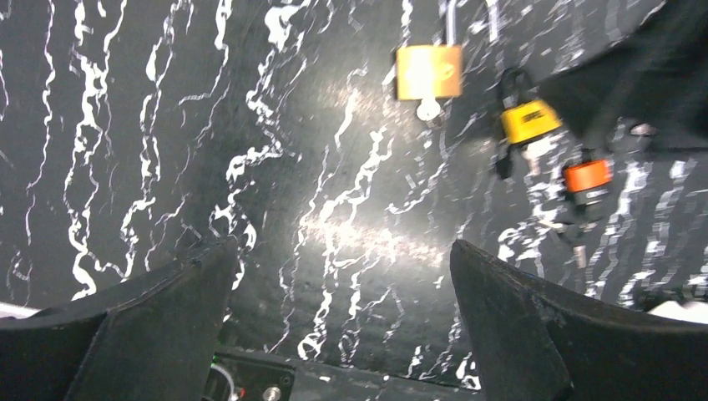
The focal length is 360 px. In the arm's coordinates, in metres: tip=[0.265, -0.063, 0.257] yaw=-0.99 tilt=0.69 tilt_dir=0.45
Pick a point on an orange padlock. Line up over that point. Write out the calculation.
Orange padlock: pixel (588, 177)
Going straight down, the gripper lands at: (320, 176)
Offset right in the image ≈ 0.298 m
Offset up in the image ≈ 0.000 m
Image right, in the arm's axes = (cos(yaw), sin(yaw)) = (cos(-0.99), sin(-0.99)) = (0.549, -0.836)
Image up, in the arm's axes = (-sin(yaw), cos(yaw)) = (0.836, 0.549)
Move = offset right * image right + offset up * image up = 0.298 * (0.549, -0.836) + 0.000 * (0.836, 0.549) = (0.164, -0.249) m
Goal = tip + move = (0.265, -0.063) + (0.164, -0.249) = (0.429, -0.312) m
Length of the move = sqrt(0.164^2 + (-0.249)^2) = 0.298 m
Lined up before the move (within 0.02 m)? 0.298 >= 0.02, so no
